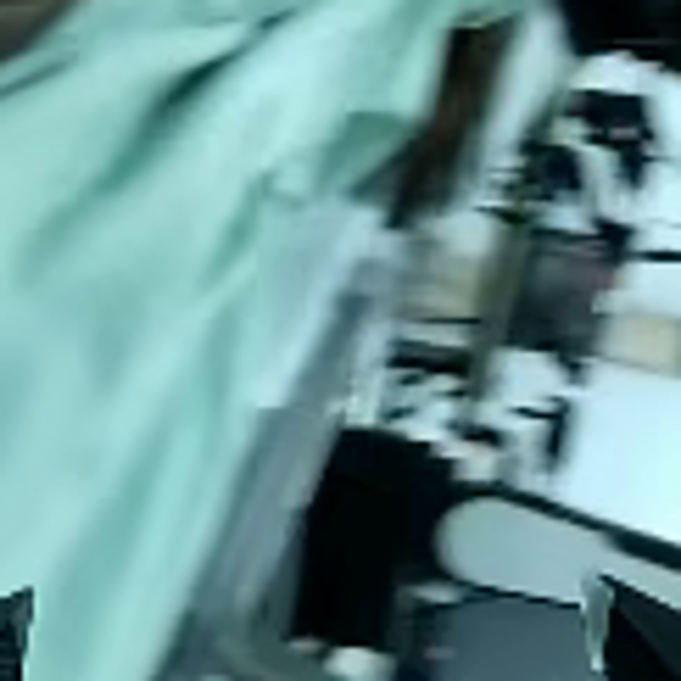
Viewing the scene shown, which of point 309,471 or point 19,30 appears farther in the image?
point 309,471

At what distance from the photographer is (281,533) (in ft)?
2.43

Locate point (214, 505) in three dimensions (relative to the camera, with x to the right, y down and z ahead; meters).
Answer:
(-0.058, 0.077, 0.619)

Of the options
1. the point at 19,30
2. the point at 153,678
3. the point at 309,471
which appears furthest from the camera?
the point at 309,471

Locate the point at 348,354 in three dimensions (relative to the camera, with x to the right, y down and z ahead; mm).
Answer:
(5, 9, 872)

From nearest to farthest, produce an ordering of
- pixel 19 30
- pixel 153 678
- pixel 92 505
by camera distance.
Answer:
pixel 19 30 < pixel 92 505 < pixel 153 678

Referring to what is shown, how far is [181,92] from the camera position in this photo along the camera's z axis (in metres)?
0.39

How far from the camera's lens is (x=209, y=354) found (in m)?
0.52

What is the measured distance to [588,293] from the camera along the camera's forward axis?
3.38 metres

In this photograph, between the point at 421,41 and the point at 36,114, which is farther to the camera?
the point at 421,41

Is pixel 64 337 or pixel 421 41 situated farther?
pixel 421 41

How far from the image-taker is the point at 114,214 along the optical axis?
363 mm

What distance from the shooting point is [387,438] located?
82.4cm

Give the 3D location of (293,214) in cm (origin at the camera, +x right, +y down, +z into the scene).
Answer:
(-2.0, -5.3, 57.1)

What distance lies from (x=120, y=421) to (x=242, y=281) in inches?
4.84

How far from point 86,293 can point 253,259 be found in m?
0.18

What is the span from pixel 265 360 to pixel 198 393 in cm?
14.9

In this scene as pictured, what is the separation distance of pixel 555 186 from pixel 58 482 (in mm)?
2739

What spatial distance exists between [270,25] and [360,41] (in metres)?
0.12

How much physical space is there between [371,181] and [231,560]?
291 millimetres

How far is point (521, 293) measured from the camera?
11.040ft

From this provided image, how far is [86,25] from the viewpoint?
12.70 inches

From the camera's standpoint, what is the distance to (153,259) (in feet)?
1.33
